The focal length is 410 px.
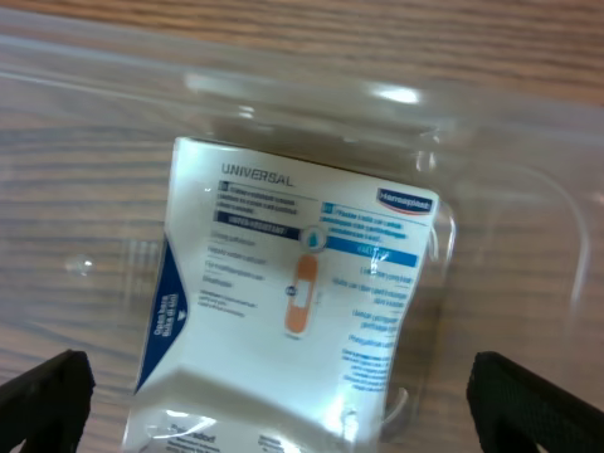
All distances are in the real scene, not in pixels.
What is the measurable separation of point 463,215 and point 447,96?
0.047 metres

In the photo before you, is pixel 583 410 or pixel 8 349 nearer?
pixel 583 410

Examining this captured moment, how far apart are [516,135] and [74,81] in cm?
17.6

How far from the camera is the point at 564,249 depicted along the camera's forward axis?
0.546 feet

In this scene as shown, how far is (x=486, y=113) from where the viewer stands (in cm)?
16.1

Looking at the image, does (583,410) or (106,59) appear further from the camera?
(106,59)

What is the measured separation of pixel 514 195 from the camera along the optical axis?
6.47 inches

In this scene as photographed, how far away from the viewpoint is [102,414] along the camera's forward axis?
0.171m

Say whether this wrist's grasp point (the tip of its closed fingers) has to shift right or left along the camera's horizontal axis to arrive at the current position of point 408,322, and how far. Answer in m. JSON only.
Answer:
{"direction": "right", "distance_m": 0.049}

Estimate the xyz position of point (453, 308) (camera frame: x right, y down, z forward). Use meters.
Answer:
(0.060, 0.033, 0.168)

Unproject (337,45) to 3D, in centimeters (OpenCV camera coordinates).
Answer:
(1.4, -7.0, 15.8)

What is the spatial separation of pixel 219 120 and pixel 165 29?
42 millimetres

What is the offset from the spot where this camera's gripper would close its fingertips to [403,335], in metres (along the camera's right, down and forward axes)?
(0.047, 0.010, 0.074)

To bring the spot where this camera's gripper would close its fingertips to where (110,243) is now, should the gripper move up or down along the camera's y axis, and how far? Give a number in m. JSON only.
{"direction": "up", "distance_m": 0.027}

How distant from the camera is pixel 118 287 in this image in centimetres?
16.6

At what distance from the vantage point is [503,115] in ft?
0.530

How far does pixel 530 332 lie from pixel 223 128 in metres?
0.147

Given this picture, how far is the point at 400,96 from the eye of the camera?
0.525 ft

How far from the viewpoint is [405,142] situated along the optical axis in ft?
0.530

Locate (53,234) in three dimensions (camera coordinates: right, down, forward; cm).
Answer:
(-10.4, 0.3, 16.3)

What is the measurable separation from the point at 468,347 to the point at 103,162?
0.545 ft

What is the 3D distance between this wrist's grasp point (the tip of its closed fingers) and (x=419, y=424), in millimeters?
107

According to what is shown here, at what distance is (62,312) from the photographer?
16.6 centimetres

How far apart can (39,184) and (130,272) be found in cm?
5.3

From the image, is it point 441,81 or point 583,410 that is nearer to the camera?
point 583,410
